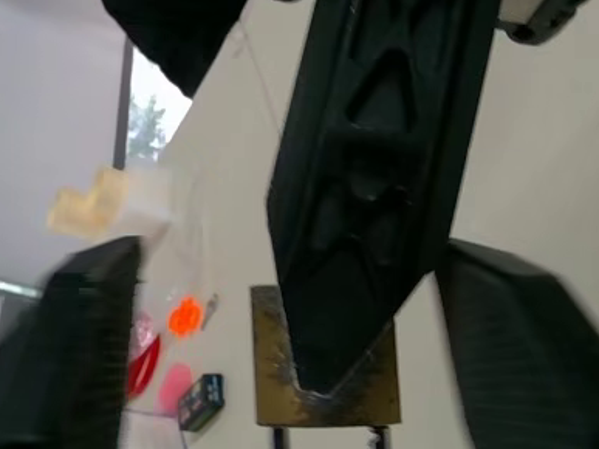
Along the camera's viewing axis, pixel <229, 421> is 414mm out.
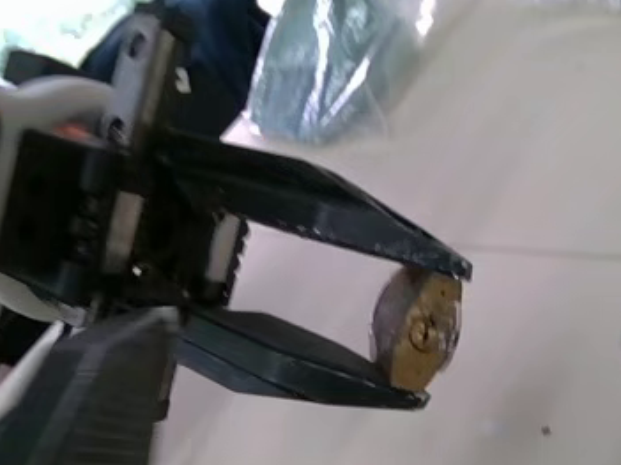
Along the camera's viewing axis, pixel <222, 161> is 156mm out.
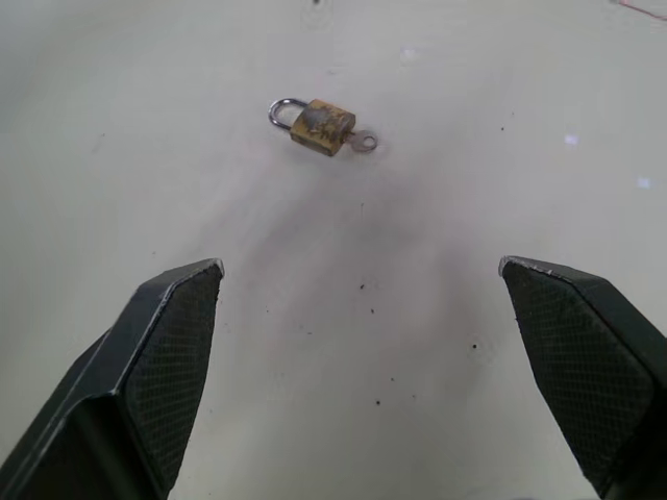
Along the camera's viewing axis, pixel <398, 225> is 156mm out.
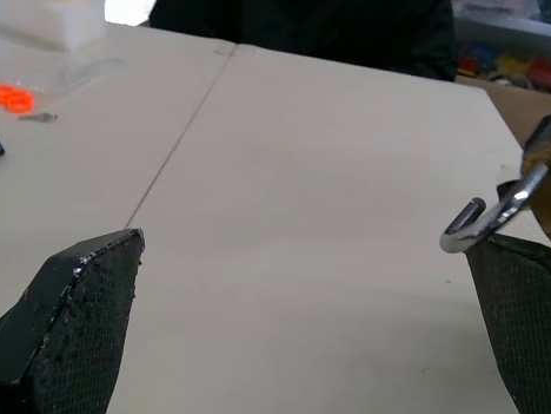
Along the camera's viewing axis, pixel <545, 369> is 73mm out.
